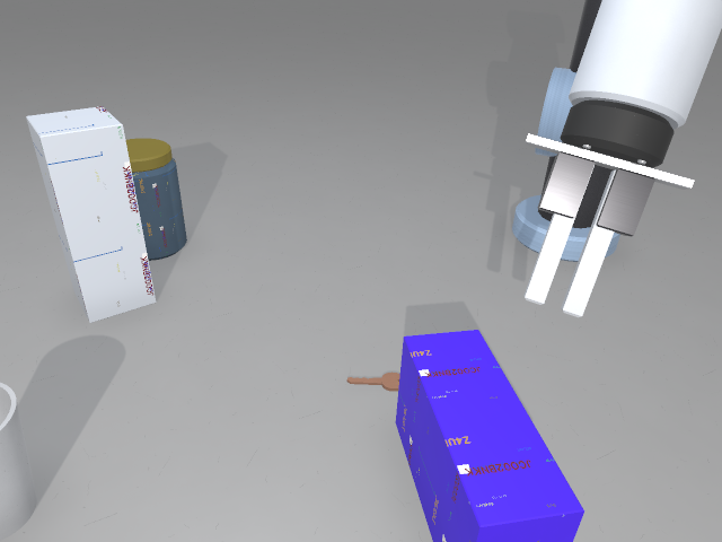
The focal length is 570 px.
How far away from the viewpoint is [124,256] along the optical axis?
56.9 centimetres

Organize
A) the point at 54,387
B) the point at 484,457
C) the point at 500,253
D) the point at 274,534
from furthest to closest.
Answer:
the point at 500,253 > the point at 54,387 > the point at 274,534 > the point at 484,457

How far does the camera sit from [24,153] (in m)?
0.967

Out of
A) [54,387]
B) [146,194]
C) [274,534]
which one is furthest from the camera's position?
[146,194]

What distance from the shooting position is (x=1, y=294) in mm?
617

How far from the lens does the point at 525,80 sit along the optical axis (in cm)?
153.8

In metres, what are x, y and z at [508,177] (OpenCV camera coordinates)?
(0.245, -0.155, 0.949)

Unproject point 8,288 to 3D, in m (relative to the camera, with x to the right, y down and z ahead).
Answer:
(-0.387, 0.019, 0.627)

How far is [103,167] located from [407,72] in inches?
47.20

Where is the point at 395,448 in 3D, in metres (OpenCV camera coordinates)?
(0.028, 0.142, 0.457)

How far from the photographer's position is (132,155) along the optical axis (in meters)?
0.629

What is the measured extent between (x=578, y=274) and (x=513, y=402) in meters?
0.096

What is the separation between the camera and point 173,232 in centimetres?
68.0

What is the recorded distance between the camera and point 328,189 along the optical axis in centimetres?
88.4

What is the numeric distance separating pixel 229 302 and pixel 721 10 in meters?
0.491

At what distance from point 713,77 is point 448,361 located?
169.5 centimetres

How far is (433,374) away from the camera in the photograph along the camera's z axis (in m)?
0.395

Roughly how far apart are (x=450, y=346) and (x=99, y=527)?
27.4 cm

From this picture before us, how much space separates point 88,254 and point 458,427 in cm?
39.1

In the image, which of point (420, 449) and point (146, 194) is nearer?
point (420, 449)

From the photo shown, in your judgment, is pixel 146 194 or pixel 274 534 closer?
pixel 274 534

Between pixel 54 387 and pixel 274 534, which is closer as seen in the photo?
pixel 274 534

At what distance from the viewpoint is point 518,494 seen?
31.5 cm
